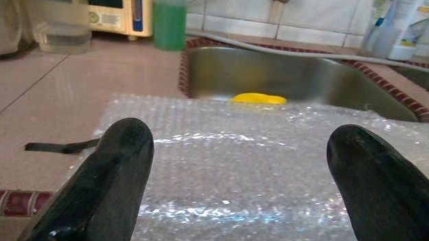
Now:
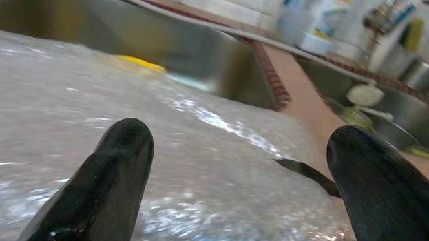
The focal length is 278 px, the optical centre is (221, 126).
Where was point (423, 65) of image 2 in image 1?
out of view
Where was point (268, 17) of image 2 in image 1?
[351, 36]
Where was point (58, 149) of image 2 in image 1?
hidden
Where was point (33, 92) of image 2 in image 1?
hidden
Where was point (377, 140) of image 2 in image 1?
on the gripper
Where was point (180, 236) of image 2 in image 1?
out of view
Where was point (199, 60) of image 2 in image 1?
[303, 85]
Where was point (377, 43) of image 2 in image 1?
out of view
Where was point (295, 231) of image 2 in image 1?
out of view
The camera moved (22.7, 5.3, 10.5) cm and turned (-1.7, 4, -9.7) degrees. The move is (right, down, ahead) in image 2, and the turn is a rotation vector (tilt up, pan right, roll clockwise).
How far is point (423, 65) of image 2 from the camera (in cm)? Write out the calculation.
In image 1: out of view, so can't triangulate
Depth ≈ 68.0 cm
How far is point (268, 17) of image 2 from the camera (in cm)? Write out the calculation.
In image 1: (351, 36)
Lens distortion: small
Corrected for the turn = (351, 36) rotated by (1.7, -4, 9.7) degrees = (343, 51)
Shift in x = 343 - 268 = 75 px
Pixels from centre = 343 - 221 = 122 px
Depth = (focal length × move right - pixels from centre × move ahead) / shift = (278 × 22.7 - 122 × 10.5) / 75 = (6310.6 - 1281) / 75 = 5029.6 / 75 = 67.1 cm
